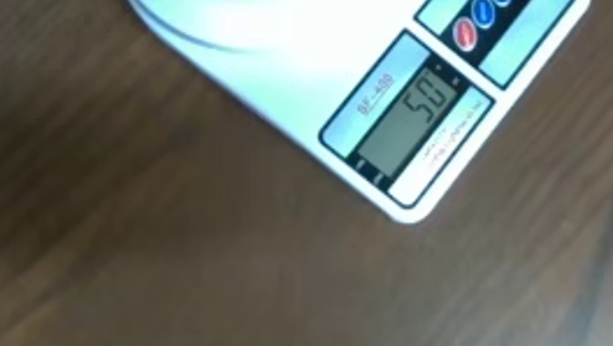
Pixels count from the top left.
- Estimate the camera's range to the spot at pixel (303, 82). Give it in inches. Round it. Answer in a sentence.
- The spot at pixel (303, 82) is at a depth of 14 inches.
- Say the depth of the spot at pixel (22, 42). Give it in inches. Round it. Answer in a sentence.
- The estimated depth of the spot at pixel (22, 42) from the camera is 16 inches.
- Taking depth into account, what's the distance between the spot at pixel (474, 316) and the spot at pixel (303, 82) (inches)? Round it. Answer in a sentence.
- The actual distance between the spot at pixel (474, 316) and the spot at pixel (303, 82) is close to 5 inches.
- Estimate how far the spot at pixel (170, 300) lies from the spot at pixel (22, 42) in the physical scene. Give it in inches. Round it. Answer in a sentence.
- The spot at pixel (22, 42) and the spot at pixel (170, 300) are 6 inches apart.
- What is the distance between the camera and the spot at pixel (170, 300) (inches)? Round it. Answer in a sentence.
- The z-distance from the camera to the spot at pixel (170, 300) is 14 inches.
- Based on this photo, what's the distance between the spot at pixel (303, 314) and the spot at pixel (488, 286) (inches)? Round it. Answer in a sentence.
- A straight line from the spot at pixel (303, 314) to the spot at pixel (488, 286) would be 3 inches long.
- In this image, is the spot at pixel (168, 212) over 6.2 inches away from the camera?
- yes
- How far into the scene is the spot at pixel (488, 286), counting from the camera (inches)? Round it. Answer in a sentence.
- From the viewpoint of this photo, the spot at pixel (488, 286) is 14 inches away.
